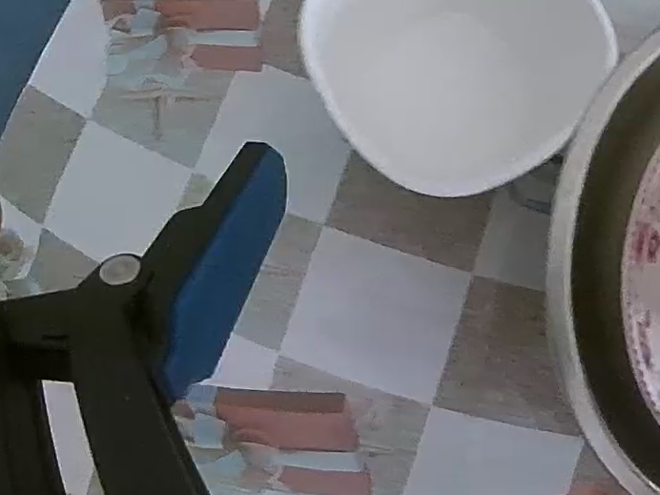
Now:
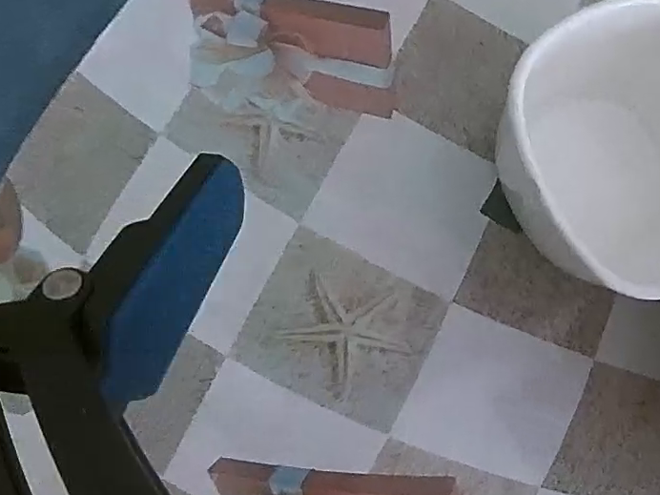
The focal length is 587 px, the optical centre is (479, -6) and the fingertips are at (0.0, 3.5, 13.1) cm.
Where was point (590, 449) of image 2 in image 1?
[480, 366]
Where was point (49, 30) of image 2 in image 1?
[6, 59]
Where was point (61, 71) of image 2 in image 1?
[18, 86]
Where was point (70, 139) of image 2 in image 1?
[26, 137]
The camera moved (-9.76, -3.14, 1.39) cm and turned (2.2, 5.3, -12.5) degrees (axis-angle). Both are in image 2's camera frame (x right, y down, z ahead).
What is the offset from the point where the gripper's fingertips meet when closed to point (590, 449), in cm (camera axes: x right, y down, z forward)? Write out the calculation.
Same point in image 1: (480, 366)
Lens distortion: too large to triangulate
Estimated depth ≈ 18.4 cm
Right of the camera ≈ 4.6 cm
Down from the camera ≈ 18.6 cm
Offset = (right, down, depth) - fingertips = (4.6, 18.6, 18.4) - (0.0, 3.5, 13.1) = (4.6, 15.1, 5.3) cm
Between the fingers? no
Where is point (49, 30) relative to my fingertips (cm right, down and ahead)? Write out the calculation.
Same point in image 1: (6, 59)
Lens distortion: too large to triangulate
Estimated depth ≈ 20.8 cm
Right of the camera ≈ -19.0 cm
Down from the camera ≈ 1.6 cm
Offset = (right, down, depth) - fingertips = (-19.0, 1.6, 20.8) - (0.0, 3.5, 13.1) = (-19.0, -1.9, 7.7) cm
Between the fingers? no
